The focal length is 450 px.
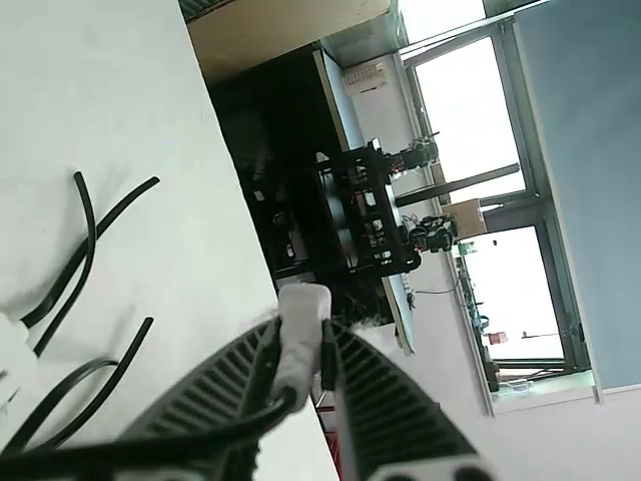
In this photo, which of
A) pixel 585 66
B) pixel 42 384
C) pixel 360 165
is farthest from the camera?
pixel 585 66

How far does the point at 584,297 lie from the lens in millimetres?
1962

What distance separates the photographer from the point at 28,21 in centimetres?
23.8

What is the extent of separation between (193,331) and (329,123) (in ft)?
4.31

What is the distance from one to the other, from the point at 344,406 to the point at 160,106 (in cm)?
31.3

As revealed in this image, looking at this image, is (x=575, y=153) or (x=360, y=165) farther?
(x=575, y=153)

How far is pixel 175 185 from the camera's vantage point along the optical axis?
330 mm

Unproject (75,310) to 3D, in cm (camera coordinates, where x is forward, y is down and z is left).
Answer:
(21.1, 3.2, 11.4)

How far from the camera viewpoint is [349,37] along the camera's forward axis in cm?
162.0

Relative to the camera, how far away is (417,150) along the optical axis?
127.2cm

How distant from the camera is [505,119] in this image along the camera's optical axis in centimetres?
209.7

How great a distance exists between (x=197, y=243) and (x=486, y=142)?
2.05 metres

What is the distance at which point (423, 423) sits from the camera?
8.7 cm

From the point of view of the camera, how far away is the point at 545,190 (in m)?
2.01

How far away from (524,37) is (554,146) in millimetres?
479

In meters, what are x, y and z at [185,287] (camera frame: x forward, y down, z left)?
(0.304, 0.030, 0.091)

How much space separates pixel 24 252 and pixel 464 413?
234.3 centimetres

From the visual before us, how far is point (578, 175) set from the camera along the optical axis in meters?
1.92

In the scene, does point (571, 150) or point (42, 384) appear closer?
point (42, 384)

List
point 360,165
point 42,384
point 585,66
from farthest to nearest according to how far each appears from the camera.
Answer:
point 585,66 > point 360,165 > point 42,384

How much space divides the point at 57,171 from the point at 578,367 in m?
2.44

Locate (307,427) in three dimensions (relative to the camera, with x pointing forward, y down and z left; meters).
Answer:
(0.440, 0.180, 0.013)
